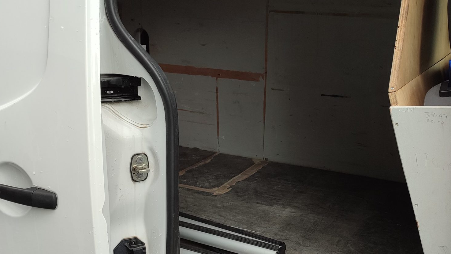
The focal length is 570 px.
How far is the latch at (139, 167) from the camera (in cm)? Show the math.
Edges: (139, 153), (139, 181)
Actual size ≈ 6.2 cm
Size in pixels = 181 - 153 = 28 px
Depth = focal length × actual size / size in pixels = 570 × 6.2 / 28 = 126.2 cm
